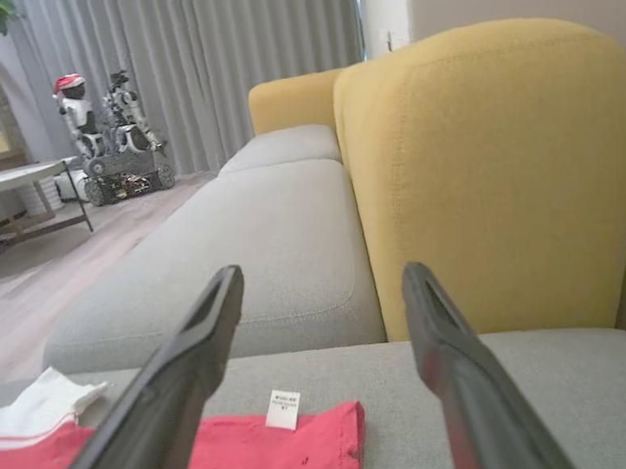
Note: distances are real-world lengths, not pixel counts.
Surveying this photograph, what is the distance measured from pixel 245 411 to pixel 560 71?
46.7 centimetres

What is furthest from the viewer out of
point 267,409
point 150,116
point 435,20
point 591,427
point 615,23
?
point 150,116

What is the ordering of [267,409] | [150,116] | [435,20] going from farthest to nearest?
[150,116] → [435,20] → [267,409]

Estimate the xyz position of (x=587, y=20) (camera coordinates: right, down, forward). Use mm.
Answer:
(377, -295, 536)

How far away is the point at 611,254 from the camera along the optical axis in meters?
0.472

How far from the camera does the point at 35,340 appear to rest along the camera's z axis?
4.347 ft

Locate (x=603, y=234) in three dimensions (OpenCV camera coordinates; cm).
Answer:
(34.3, 0.0, 46.0)

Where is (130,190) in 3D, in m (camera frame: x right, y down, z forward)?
(-1.475, -0.353, 3.226)

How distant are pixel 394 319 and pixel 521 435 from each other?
51.9 cm

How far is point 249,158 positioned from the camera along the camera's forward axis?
5.943 ft

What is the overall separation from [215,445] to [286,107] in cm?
270.0

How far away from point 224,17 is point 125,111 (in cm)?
114.1

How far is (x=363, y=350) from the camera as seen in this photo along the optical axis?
452mm

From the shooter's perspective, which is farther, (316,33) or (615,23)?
(316,33)

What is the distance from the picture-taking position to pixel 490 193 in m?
0.446

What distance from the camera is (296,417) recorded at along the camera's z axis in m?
0.334

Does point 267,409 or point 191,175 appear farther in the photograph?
point 191,175

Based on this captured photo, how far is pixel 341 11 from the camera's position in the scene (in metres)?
3.352

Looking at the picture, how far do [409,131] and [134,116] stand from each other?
3356 millimetres

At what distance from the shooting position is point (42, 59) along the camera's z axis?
3.436 m

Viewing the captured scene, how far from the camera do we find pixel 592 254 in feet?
1.543

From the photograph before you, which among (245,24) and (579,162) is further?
(245,24)

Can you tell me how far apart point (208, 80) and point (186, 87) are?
20.8cm
